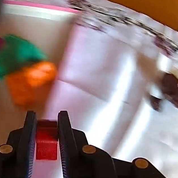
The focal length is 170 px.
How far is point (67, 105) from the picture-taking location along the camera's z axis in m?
0.220

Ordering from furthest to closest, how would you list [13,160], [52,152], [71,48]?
1. [71,48]
2. [52,152]
3. [13,160]

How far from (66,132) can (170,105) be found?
223 mm

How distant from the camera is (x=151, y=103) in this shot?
0.248 m

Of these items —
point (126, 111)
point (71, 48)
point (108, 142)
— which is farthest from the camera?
point (71, 48)

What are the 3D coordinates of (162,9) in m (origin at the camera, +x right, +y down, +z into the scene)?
(0.216, -0.206, 0.416)

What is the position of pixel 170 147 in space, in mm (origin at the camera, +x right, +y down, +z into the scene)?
(123, 86, 224)

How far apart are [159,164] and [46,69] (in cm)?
20.0

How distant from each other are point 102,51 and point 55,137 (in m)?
0.213

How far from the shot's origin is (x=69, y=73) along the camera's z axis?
0.818 feet

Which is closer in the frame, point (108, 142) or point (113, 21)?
point (108, 142)

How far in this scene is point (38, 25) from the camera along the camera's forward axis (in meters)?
0.295

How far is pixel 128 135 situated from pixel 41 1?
1.087ft

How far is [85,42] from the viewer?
293 mm

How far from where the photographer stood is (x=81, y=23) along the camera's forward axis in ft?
1.059

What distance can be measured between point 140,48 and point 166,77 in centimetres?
10.9

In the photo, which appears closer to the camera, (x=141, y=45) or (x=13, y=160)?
(x=13, y=160)

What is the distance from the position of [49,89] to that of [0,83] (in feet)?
0.224

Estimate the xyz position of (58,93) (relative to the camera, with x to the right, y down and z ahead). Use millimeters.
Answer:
(-40, 6, 227)

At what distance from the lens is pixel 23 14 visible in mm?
307

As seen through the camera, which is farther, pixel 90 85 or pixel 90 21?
pixel 90 21

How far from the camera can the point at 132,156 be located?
0.205 m

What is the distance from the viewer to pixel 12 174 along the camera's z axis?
0.220ft
